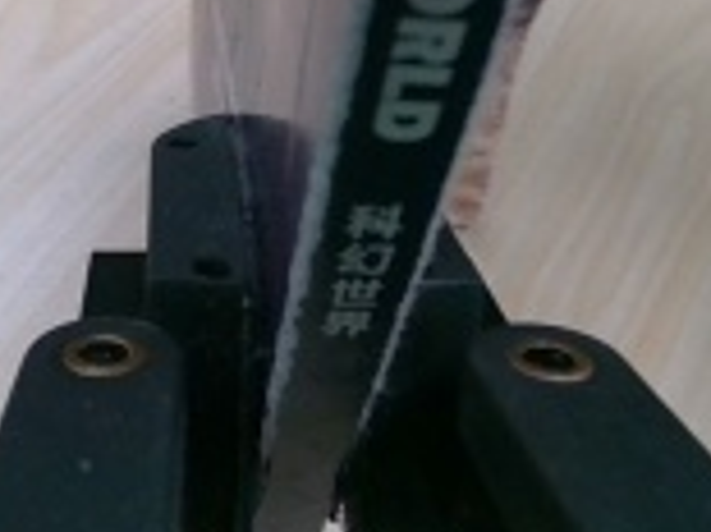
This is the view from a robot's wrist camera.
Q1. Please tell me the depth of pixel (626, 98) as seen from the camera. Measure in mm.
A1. Maybe 341 mm.

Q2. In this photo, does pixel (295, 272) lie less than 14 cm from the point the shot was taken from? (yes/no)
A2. yes

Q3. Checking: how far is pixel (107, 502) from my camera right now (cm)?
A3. I'd say 6.1 cm.

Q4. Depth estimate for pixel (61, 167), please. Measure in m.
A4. That's 0.283 m.

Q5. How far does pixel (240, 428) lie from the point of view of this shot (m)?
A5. Looks like 0.083 m.

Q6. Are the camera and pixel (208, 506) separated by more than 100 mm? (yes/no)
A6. no

